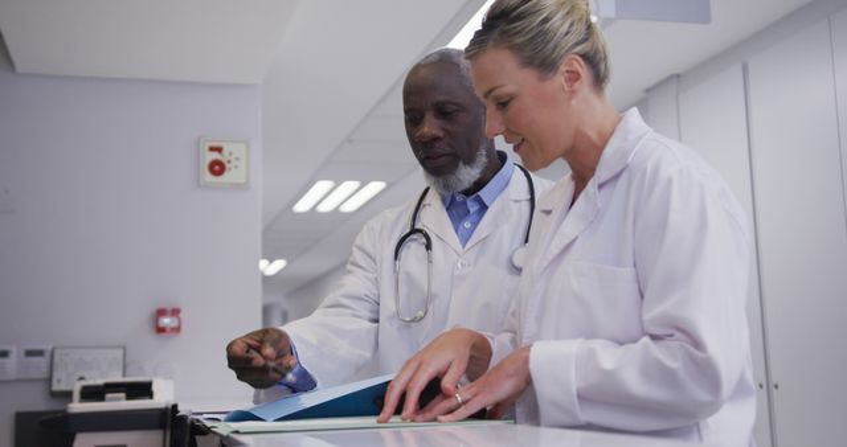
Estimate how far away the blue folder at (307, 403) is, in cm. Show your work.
Endpoints: (224, 420), (388, 385)
Physical size ≈ 22.5 cm
Size in pixels = √((388 − 224)² + (420 − 385)²) = 168 px
Focal length ≈ 900 px
Distance = focal length × physical size ÷ size in pixels = 900 × 22.5 ÷ 168 = 120.5 cm
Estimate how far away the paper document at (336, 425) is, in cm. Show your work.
Endpoints: (199, 421), (511, 421)
Physical size ≈ 35.9 cm
Size in pixels = 511 − 199 = 312 px
Distance = focal length × physical size ÷ size in pixels = 900 × 35.9 ÷ 312 = 103.6 cm
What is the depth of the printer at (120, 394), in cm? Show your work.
Endpoints: (71, 397), (174, 390)
Physical size ≈ 32.2 cm
Size in pixels = √((174 − 71)² + (397 − 390)²) = 103 px
Distance = focal length × physical size ÷ size in pixels = 900 × 32.2 ÷ 103 = 281.4 cm
